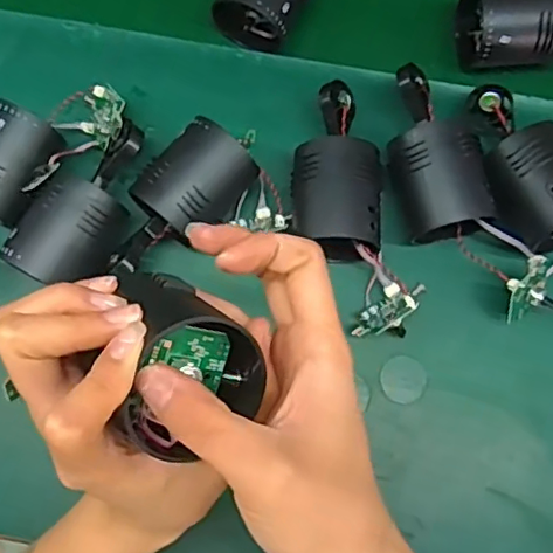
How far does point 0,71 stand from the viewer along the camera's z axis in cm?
46.3

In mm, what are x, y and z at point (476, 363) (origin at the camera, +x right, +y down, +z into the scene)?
(129, 56, 437)

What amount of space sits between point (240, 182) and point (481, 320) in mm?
180

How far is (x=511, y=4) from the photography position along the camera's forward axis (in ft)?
1.458

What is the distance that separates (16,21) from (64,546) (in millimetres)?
364

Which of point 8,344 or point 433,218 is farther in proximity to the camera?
point 433,218

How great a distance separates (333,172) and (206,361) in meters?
0.183

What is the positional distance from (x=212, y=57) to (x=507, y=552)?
0.379 meters

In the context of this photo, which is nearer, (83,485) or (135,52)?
(83,485)

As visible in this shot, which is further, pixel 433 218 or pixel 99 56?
pixel 99 56

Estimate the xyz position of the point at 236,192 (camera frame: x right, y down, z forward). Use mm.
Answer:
(-25, -54, 424)

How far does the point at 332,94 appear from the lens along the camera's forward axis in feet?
1.411

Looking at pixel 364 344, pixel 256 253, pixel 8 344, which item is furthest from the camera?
pixel 364 344

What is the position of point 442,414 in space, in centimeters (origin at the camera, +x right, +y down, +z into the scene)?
(10.5, 8.7, 42.8)

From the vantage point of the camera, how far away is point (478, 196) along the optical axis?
0.404 meters

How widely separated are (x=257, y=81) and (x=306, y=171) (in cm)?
10.1

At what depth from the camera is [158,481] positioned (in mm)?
252

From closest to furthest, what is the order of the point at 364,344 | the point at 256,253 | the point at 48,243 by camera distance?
the point at 256,253 → the point at 48,243 → the point at 364,344

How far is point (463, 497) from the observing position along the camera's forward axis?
417 mm

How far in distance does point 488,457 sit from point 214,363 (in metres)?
0.242

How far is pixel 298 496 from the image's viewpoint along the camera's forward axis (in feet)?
0.713

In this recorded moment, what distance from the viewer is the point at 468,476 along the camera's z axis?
0.420m

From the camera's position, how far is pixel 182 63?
18.60 inches
